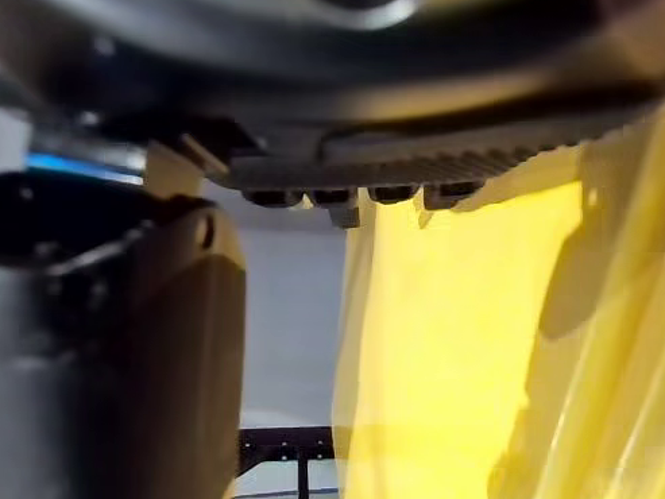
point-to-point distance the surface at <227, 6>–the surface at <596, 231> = 0.092 metres
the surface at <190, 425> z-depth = 0.059 metres
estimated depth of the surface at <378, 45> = 0.050 metres
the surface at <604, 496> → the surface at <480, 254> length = 0.080 metres
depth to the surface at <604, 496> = 0.098 metres
